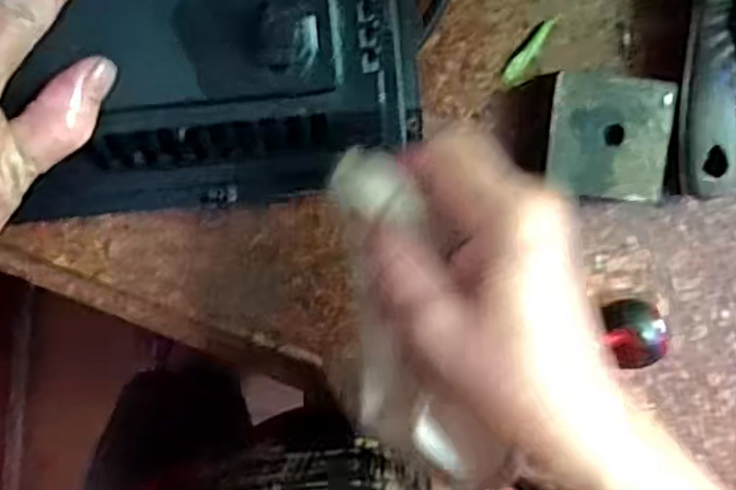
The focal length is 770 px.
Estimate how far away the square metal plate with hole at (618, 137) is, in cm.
38.1
